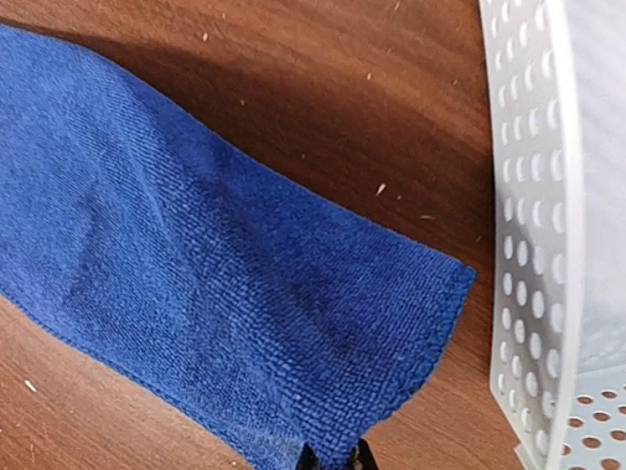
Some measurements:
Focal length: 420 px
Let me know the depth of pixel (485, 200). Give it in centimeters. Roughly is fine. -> 18 cm.
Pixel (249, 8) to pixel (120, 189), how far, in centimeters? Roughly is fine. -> 10 cm.
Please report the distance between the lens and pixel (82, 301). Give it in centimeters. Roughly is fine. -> 18 cm.
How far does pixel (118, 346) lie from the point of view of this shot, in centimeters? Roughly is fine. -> 17 cm.
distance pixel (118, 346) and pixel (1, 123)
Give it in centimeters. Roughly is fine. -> 14 cm.
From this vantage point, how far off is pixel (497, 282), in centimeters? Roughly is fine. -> 17 cm.
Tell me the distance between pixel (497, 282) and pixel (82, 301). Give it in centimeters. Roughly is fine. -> 19 cm.
